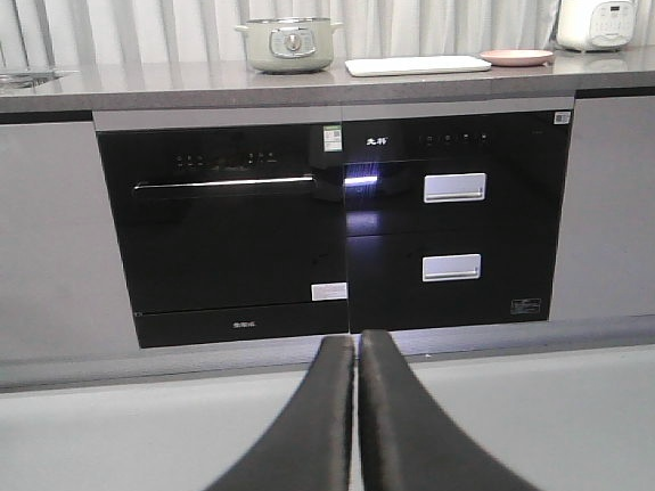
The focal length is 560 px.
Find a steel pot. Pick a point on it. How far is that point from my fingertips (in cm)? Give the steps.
Where the fingertips would meet: at (352, 368), depth ≈ 12.0 cm
Steel pot: at (289, 44), depth ≈ 154.1 cm
Forward = object depth - fingertip depth = 154.1 - 12.0 = 142.1 cm
Right of the fingertips ≈ -16.8 cm
Down from the fingertips ≈ -53.0 cm
Total distance = √(forward² + right² + down²) = √(142.1² + (-16.8)² + (-53.0)²) = 152.6 cm
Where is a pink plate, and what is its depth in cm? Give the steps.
Position in the image: (505, 58)
Opposite edges: (481, 58), (553, 58)
Apparent size = 553 - 481 = 72 px
Actual size ≈ 18.9 cm
Distance from the camera = focal length × actual size / apparent size = 560 × 18.9 / 72 = 147.0 cm
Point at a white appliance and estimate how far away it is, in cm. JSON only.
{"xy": [596, 22], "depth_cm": 174.5}
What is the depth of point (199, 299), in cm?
155.1
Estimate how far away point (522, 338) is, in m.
1.693
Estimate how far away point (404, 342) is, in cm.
166.2
